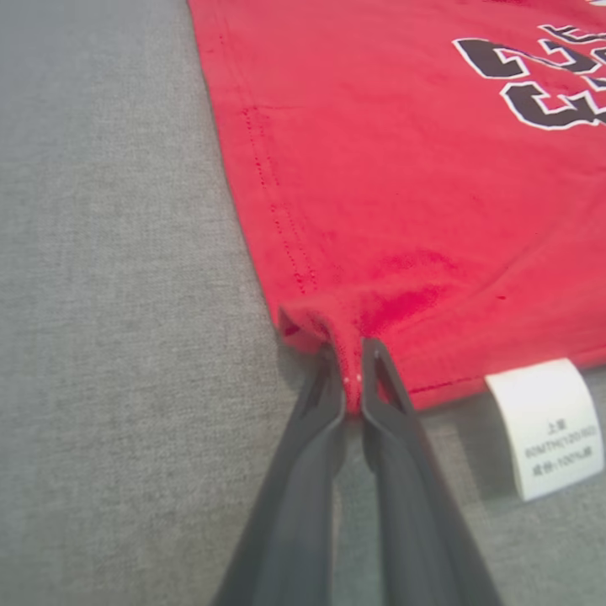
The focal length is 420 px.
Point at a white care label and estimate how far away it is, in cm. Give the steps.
Position in the image: (541, 392)
Opposite edges: (532, 366), (566, 486)
Size in the image = √((566 − 532)² + (486 − 366)²) = 125 px
Actual size ≈ 3.0 cm
Depth = focal length × actual size / size in the image = 420 × 3.0 / 125 = 10.1 cm
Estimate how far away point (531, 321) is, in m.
0.133
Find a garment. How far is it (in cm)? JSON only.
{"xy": [545, 182], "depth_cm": 17.9}
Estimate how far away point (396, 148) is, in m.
0.181
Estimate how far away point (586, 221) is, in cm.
16.7
